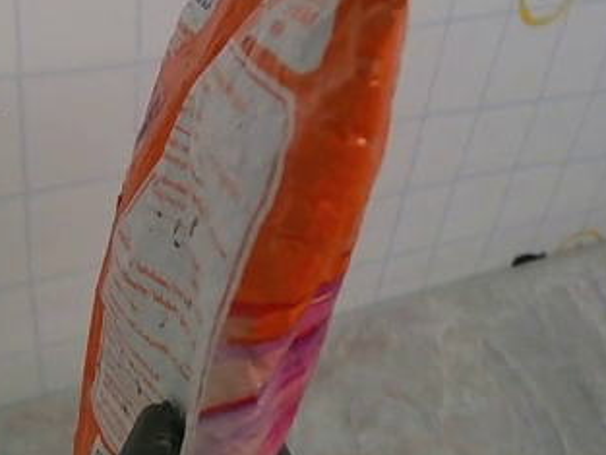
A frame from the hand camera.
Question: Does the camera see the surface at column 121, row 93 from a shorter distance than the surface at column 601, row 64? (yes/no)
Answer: Yes.

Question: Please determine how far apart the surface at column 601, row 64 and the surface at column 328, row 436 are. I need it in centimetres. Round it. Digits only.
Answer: 44

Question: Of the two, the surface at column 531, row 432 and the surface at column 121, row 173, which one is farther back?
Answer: surface at column 531, row 432

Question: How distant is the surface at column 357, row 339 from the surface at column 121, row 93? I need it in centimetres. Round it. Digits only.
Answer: 33

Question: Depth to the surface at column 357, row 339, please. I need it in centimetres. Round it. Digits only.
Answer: 72

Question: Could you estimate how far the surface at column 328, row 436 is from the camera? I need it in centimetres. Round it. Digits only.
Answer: 62

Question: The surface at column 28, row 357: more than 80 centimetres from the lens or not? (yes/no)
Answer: No.

